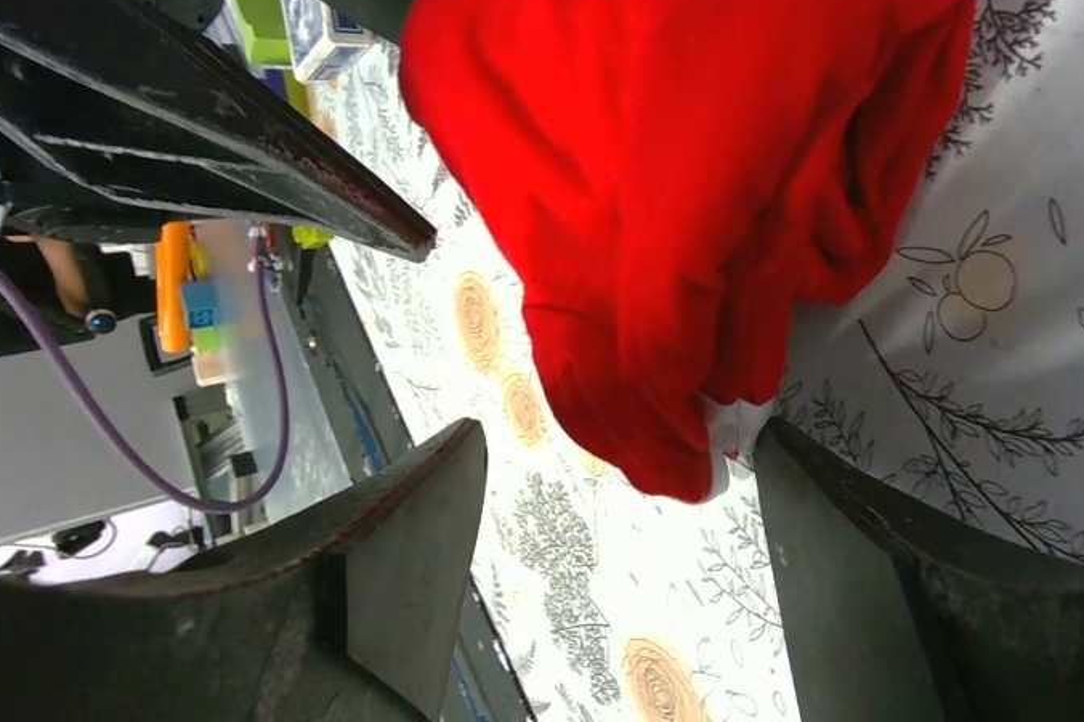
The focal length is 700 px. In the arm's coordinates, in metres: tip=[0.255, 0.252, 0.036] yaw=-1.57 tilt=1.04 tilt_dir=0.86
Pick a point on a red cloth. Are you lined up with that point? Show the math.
Red cloth: at (680, 108)
Where the gripper would land, going straight down: (620, 430)
Gap right in the image ≈ 0.033 m
Gap up in the image ≈ 0.064 m
Image right, in the arm's axes = (cos(yaw), sin(yaw)) = (cos(-1.57), sin(-1.57)) = (0.001, -1.000)
Image up, in the arm's axes = (-sin(yaw), cos(yaw)) = (1.000, 0.001)
Move = gap right × image right + gap up × image up = 0.033 × (0.001, -1.000) + 0.064 × (1.000, 0.001) = (0.064, -0.033) m
Goal = tip + move = (0.255, 0.252) + (0.064, -0.033) = (0.319, 0.219) m
Length of the move = √(0.064² + (-0.033)²) = 0.072 m
Lined up (within 0.02 m)? 0.072 ≥ 0.02, so no
